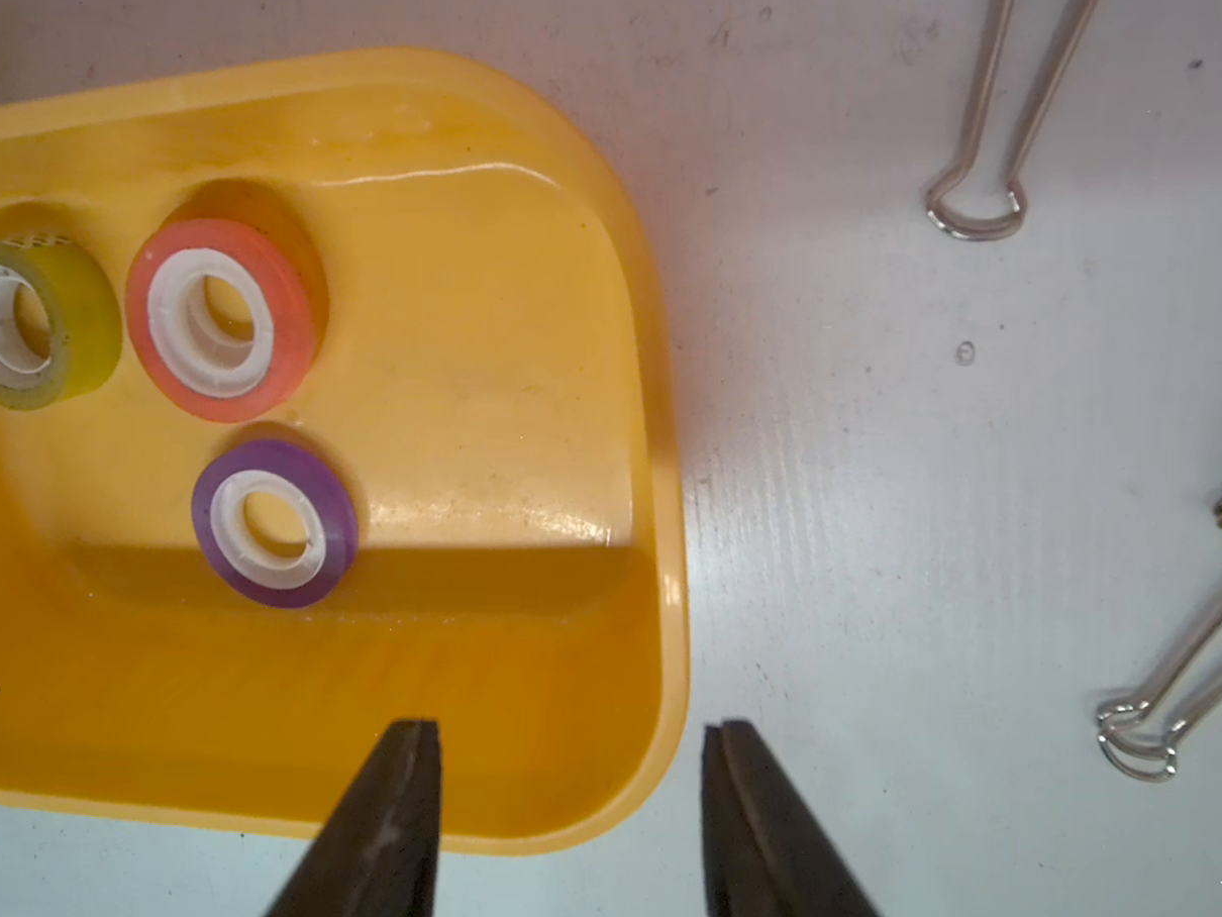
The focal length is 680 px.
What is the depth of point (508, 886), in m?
0.254
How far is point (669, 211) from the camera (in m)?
0.180
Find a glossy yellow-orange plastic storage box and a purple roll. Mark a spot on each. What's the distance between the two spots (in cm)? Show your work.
Glossy yellow-orange plastic storage box: pixel (20, 622), depth: about 23.3 cm
Purple roll: pixel (269, 467), depth: about 21.3 cm
Difference across the image: about 10.8 cm
Depth difference = 23.3 - 21.3 = 2.0 cm
Straight-line distance = sqrt(difference across the image^2 + depth difference^2) = sqrt(10.8^2 + 2.0^2) = 11.0 cm
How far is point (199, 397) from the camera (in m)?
0.199
